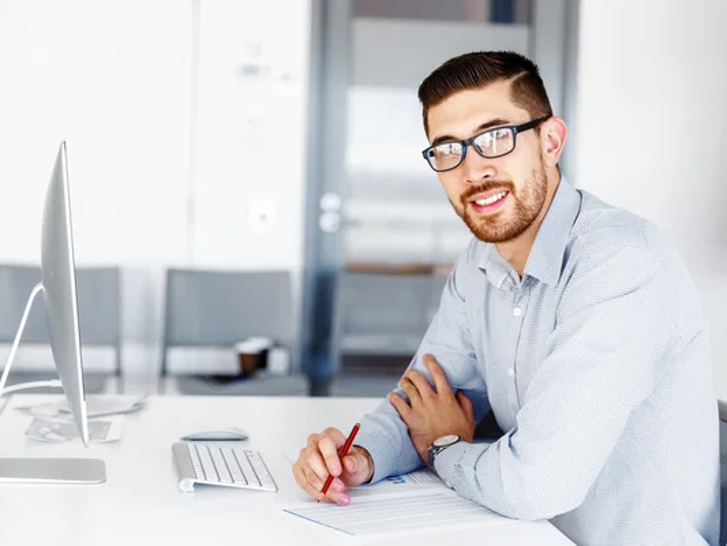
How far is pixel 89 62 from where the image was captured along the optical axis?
4.23 m

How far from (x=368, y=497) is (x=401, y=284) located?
3.10 metres

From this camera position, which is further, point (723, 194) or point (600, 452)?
point (723, 194)

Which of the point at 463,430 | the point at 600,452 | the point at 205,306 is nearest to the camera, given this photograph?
the point at 600,452

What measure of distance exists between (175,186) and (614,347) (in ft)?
10.6

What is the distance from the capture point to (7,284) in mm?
4085

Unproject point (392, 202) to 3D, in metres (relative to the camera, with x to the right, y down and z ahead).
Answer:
(0.14, -0.34, 4.50)

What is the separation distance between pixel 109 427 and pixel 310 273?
2.65 m

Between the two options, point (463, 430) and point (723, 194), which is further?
point (723, 194)

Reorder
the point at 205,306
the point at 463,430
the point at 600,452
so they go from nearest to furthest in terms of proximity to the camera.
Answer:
the point at 600,452, the point at 463,430, the point at 205,306

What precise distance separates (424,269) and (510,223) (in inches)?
114

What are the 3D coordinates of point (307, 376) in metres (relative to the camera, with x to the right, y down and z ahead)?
(-0.27, 0.50, 4.52)

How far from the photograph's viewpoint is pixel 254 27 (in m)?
4.32

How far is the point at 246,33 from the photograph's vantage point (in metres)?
4.32

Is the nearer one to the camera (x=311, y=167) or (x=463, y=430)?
(x=463, y=430)

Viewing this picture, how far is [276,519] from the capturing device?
131 cm

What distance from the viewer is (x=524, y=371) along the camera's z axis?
164cm

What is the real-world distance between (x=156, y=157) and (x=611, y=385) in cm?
328

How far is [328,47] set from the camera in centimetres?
441

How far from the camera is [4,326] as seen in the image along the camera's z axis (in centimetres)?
405

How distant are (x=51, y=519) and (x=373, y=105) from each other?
3.41 meters

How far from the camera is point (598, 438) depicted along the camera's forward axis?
1.35 metres

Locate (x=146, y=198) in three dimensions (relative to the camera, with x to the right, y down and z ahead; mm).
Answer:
(-995, -341, 4310)
